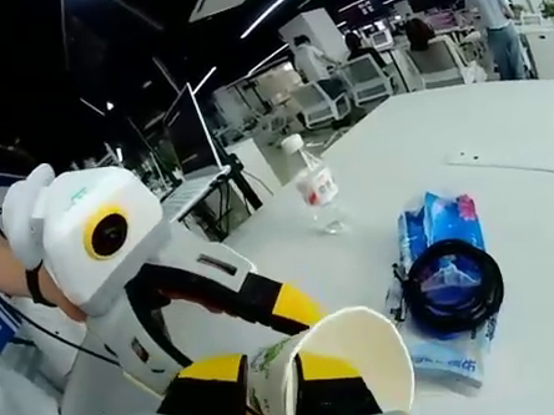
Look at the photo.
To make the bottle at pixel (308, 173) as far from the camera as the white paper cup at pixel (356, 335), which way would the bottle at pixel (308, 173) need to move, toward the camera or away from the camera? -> toward the camera
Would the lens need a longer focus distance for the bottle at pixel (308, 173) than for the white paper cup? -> yes
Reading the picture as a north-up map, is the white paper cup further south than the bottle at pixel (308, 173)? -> yes
